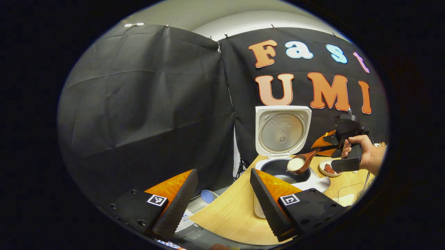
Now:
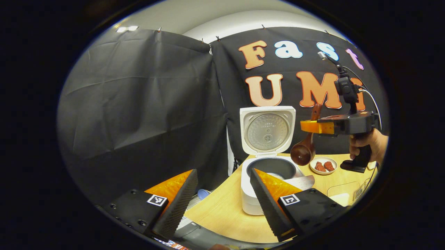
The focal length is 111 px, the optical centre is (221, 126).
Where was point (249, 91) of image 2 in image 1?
[258, 90]
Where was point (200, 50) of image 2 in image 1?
[208, 47]
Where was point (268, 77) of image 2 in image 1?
[279, 76]
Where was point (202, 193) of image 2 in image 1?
[205, 194]
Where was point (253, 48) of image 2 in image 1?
[264, 47]
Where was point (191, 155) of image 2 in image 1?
[197, 155]
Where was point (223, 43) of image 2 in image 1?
[232, 42]
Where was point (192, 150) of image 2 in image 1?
[199, 150]
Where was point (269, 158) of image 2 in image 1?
[282, 160]
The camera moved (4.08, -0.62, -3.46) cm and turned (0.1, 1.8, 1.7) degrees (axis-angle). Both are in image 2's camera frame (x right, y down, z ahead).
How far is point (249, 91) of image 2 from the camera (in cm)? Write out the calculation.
Match in image 1: (258, 90)
Lens distortion: too large to triangulate
Depth by eye ≈ 95.5 cm
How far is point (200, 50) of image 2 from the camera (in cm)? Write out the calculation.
Match in image 1: (208, 47)
Lens distortion: too large to triangulate
Depth by eye ≈ 90.9 cm
